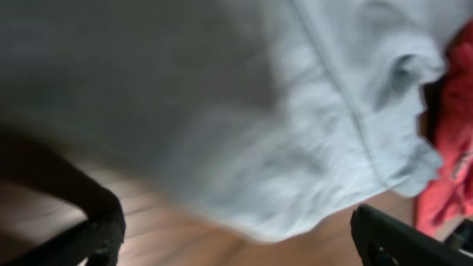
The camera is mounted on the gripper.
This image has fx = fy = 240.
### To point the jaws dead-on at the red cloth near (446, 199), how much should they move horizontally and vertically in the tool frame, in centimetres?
33.2 cm right, 19.0 cm down

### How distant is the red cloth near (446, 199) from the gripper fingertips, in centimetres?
About 44.4 cm

